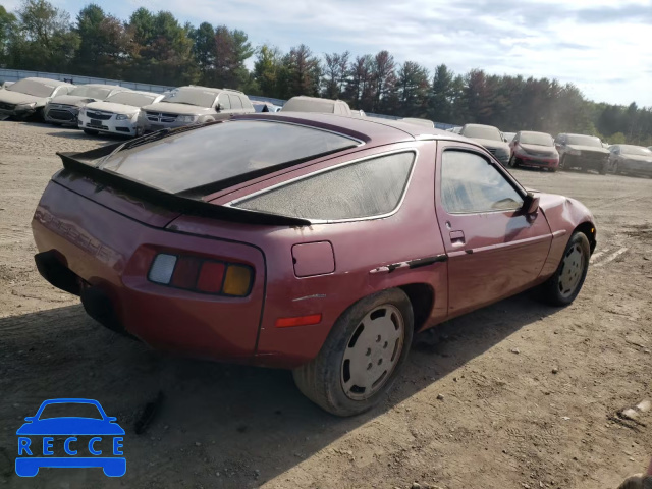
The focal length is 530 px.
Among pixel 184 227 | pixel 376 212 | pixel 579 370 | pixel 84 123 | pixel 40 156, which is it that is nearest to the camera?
pixel 184 227

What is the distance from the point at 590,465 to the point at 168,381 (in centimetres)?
225

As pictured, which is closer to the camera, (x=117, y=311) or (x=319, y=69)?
(x=117, y=311)

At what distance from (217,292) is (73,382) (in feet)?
3.91

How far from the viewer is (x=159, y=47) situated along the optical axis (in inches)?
2379

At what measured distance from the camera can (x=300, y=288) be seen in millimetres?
2344

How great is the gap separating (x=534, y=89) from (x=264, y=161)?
70.5m

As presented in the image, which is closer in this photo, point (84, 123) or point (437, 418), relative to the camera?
point (437, 418)

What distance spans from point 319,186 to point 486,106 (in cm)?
6409

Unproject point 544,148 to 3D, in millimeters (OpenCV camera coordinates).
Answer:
(7624, -3359, 18547)

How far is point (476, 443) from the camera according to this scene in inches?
108

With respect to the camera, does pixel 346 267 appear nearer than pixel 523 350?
Yes

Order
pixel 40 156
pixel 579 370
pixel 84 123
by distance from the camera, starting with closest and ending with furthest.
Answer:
pixel 579 370 → pixel 40 156 → pixel 84 123

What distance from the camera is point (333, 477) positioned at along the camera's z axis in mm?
2383

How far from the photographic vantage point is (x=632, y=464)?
8.93ft

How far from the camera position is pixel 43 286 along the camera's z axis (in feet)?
13.3

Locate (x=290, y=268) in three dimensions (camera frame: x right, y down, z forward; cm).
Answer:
(-15, 10, 230)

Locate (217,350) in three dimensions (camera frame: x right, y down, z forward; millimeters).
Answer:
(-478, 469, 2340)

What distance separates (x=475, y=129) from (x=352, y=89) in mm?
40706

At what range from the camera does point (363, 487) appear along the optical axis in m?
2.34

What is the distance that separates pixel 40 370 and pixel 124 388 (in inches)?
19.9

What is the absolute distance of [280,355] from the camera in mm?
2439

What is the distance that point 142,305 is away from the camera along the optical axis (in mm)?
2279
